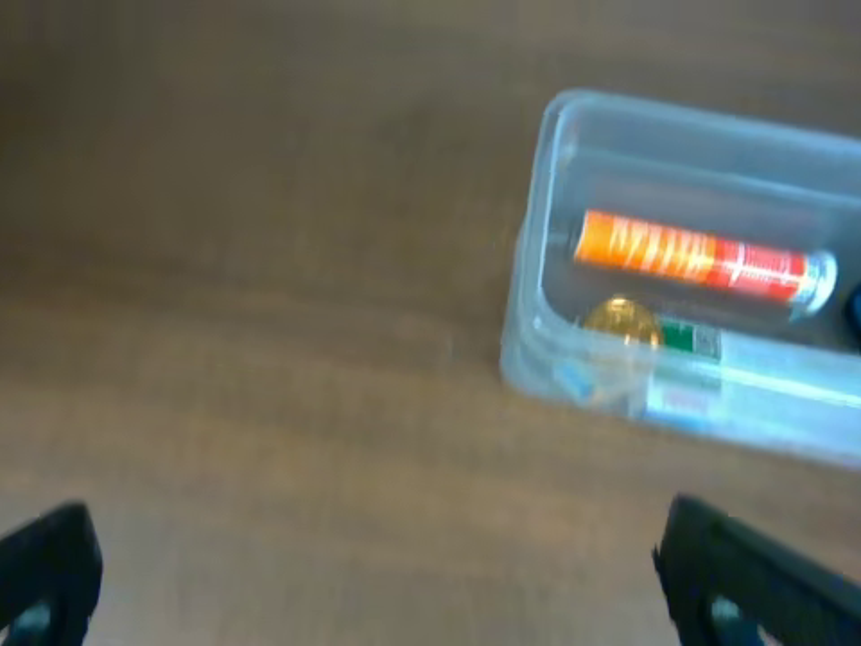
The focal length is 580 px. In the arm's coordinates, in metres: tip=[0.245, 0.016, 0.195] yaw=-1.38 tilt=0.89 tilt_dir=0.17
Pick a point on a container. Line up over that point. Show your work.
Container: at (748, 180)
Where the gripper would land: (370, 571)
Gap right in the picture ≈ 0.190 m
Gap up in the picture ≈ 0.185 m
Picture right, in the arm's axes = (cos(yaw), sin(yaw)) = (cos(-1.38), sin(-1.38)) = (0.190, -0.982)
Picture up, in the arm's axes = (-sin(yaw), cos(yaw)) = (0.982, 0.190)
Move = gap right × picture right + gap up × picture up = 0.190 × (0.190, -0.982) + 0.185 × (0.982, 0.190) = (0.218, -0.151) m
Target = tip + move = (0.245, 0.016) + (0.218, -0.151) = (0.463, -0.135) m
Length of the move = √(0.218² + (-0.151)²) = 0.265 m
Lined up already (within 0.02 m)? 0.265 ≥ 0.02, so no
